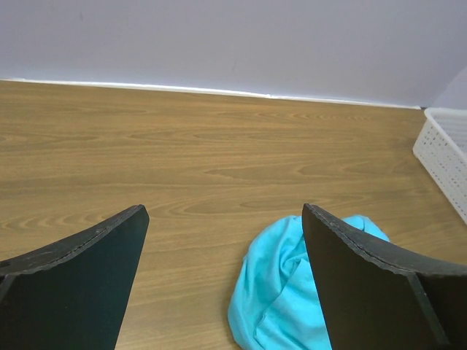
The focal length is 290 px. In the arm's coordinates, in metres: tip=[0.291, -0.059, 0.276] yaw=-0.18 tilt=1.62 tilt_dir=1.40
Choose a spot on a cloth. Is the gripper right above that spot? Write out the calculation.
Cloth: pixel (274, 313)
Going straight down, the gripper lands at: (180, 337)
Gap right in the image ≈ 0.112 m
Gap up in the image ≈ 0.026 m
Image right, in the arm's axes = (cos(yaw), sin(yaw)) = (cos(-0.18), sin(-0.18)) = (0.984, -0.179)
Image up, in the arm's axes = (-sin(yaw), cos(yaw)) = (0.179, 0.984)
Move = gap right × image right + gap up × image up = 0.112 × (0.984, -0.179) + 0.026 × (0.179, 0.984) = (0.115, 0.006) m
Goal = tip + move = (0.291, -0.059) + (0.115, 0.006) = (0.406, -0.053) m
Distance to move = √(0.115² + 0.006²) = 0.115 m
Lined up (within 0.02 m)? 0.115 ≥ 0.02, so no
